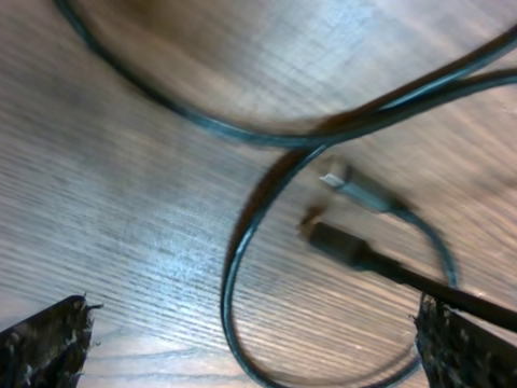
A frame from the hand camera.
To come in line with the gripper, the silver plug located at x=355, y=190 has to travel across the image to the left.
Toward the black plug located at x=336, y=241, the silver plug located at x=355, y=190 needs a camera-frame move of 0.6 cm left, 2.0 cm down and 0.6 cm forward.
